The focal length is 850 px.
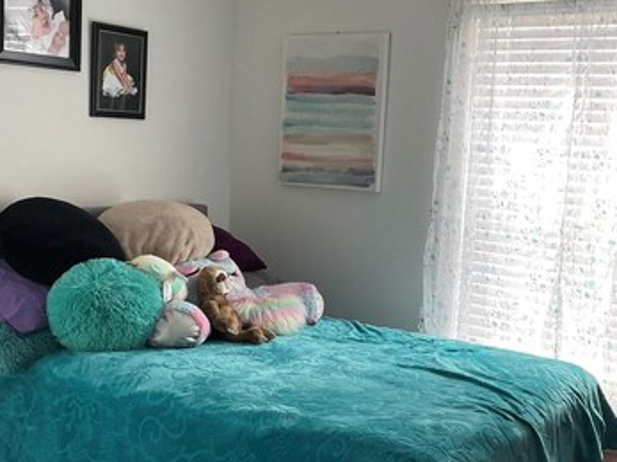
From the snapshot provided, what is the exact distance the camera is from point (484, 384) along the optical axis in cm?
275

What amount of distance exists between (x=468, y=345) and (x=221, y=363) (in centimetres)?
105

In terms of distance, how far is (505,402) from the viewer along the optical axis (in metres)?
2.62

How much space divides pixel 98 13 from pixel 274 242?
4.73ft

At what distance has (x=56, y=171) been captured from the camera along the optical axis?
3616mm

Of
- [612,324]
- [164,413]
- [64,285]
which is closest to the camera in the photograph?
[164,413]

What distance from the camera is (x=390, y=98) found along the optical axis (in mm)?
4028

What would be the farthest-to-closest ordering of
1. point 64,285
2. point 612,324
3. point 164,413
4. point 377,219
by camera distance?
point 377,219 > point 612,324 > point 64,285 > point 164,413

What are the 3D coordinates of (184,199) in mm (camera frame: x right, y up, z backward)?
(-628, 156, -4306)

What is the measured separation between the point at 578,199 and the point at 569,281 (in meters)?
0.34

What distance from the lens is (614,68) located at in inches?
135

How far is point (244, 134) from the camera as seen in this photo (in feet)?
14.8

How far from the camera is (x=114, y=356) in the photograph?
2.82m

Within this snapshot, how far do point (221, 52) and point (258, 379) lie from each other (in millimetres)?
2271

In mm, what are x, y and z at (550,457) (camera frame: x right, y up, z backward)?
(751, -705, -2644)

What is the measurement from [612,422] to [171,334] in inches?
64.2

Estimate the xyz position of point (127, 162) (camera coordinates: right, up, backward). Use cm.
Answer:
(-84, 32, -396)

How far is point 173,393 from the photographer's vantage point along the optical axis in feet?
8.27

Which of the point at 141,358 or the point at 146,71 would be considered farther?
the point at 146,71

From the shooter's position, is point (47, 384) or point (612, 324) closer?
point (47, 384)

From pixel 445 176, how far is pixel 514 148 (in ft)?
1.08

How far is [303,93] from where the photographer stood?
14.0 feet

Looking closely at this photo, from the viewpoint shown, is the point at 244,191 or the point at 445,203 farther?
the point at 244,191
